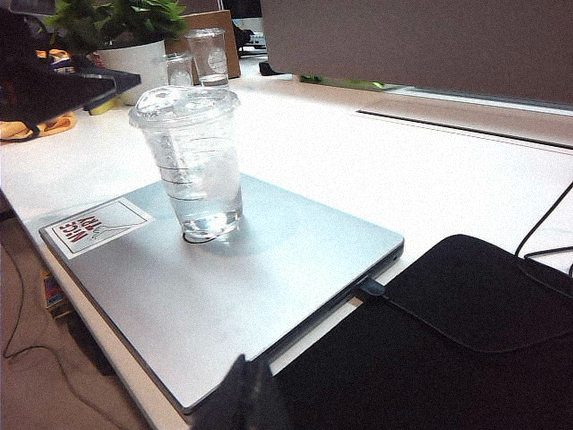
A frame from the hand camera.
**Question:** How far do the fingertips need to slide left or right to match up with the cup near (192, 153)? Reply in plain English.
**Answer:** Something like 0.079 m left.

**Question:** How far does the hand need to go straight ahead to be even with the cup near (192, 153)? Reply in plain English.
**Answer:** 0.251 m along the approach axis.

